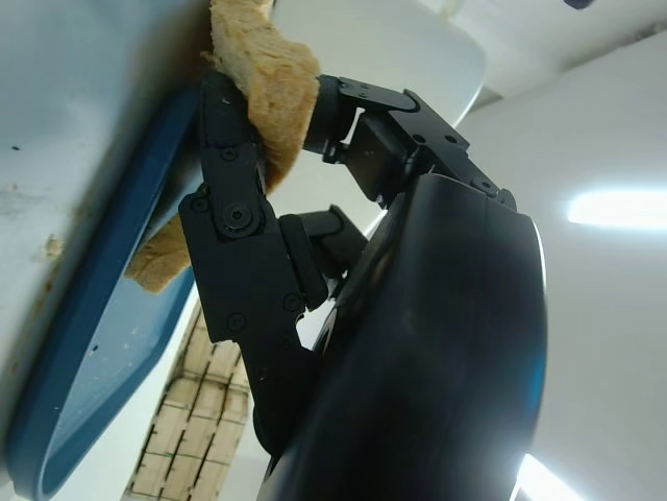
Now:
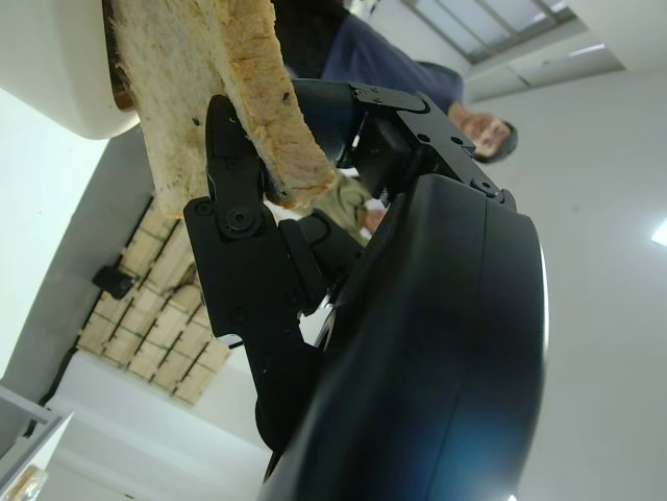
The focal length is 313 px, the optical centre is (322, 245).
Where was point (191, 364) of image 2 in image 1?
[200, 464]
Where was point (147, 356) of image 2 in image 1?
[151, 470]
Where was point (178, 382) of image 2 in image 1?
[190, 489]
